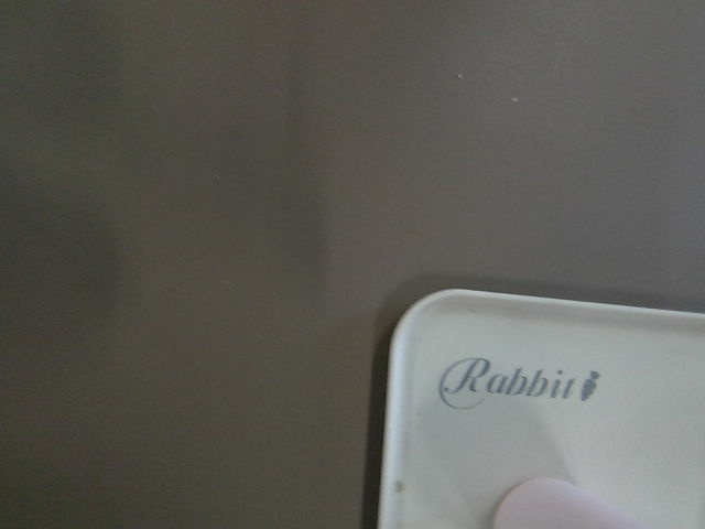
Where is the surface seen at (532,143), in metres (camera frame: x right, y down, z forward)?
(0.096, -0.066, 0.275)

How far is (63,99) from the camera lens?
252 millimetres

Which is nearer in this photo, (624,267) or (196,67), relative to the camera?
(196,67)

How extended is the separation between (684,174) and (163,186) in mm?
281

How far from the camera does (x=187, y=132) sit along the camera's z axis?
0.258 metres

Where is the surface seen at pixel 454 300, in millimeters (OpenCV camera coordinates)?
(52, 17, 264)

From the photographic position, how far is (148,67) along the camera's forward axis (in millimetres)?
255

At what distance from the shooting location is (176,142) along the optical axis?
0.258 meters

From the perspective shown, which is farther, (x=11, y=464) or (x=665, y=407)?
(x=665, y=407)

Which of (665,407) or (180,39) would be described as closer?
(180,39)

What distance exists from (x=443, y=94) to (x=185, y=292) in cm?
16.9

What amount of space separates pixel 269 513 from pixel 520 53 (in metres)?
0.276

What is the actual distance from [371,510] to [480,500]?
59mm

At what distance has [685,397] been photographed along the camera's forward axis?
0.932 ft

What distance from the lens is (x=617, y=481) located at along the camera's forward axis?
0.922ft

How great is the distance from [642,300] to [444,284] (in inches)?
4.42

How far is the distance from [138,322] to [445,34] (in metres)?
0.217

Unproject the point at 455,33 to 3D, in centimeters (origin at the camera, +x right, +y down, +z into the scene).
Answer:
(5.4, -12.3, 27.0)

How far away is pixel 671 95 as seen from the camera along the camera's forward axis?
0.926 ft

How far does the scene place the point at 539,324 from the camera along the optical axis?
0.904ft

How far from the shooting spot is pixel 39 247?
0.829 ft
